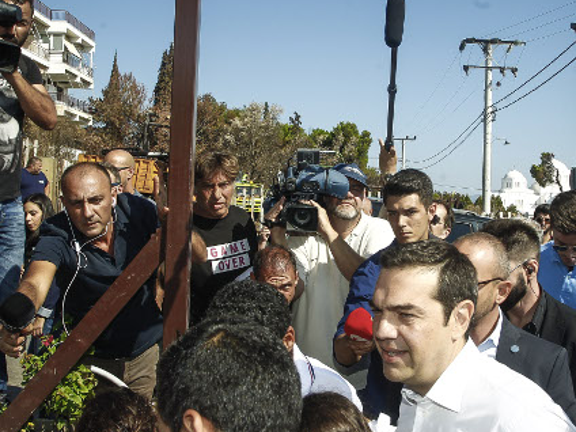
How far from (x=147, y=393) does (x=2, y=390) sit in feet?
2.71

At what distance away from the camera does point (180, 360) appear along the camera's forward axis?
5.23 feet

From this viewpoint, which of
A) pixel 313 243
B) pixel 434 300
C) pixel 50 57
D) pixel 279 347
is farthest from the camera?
pixel 50 57

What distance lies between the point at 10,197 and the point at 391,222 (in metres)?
2.11

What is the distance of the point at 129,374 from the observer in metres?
3.88

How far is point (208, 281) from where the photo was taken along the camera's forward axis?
14.0ft

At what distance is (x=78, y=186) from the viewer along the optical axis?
3692 mm

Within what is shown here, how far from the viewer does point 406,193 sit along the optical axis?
13.3 feet

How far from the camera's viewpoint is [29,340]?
5947 millimetres

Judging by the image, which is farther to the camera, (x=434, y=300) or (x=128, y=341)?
(x=128, y=341)

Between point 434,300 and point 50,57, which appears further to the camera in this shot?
point 50,57

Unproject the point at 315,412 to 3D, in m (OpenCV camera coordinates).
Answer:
(0.07, 0.51, 1.80)

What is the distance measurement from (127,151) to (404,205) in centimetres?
370

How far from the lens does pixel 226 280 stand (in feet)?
14.3

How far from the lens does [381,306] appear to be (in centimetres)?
212

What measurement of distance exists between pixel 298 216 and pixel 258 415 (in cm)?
277

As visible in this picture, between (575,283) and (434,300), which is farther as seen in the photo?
(575,283)

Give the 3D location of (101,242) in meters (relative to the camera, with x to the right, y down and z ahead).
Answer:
(-1.02, 0.14, 3.80)

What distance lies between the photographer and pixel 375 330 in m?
2.13

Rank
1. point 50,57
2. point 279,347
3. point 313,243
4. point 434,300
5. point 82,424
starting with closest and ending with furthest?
point 279,347
point 434,300
point 82,424
point 313,243
point 50,57

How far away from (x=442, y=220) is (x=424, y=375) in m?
3.10

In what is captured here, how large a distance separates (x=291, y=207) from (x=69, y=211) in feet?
4.21

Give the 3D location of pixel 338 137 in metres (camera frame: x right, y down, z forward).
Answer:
(3.89, -5.93, 51.28)
